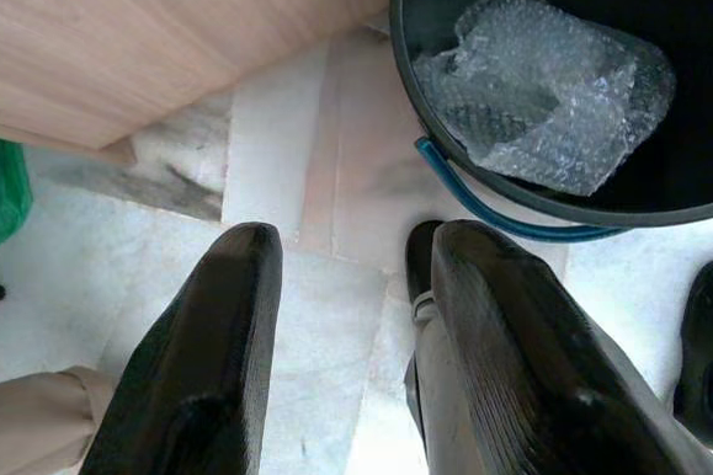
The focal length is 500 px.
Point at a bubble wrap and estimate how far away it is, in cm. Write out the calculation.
Pixel: (547, 92)
Edges: (446, 50), (643, 141)
Span in the image = √((643 - 446)² + (141 - 50)²) = 217 px
Physical span ≈ 19.1 cm
Distance = focal length · physical span / span in the image = 500 · 19.1 / 217 = 44.0 cm
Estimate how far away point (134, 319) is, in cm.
70.9
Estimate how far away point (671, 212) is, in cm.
29.4
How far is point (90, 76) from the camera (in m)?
0.44
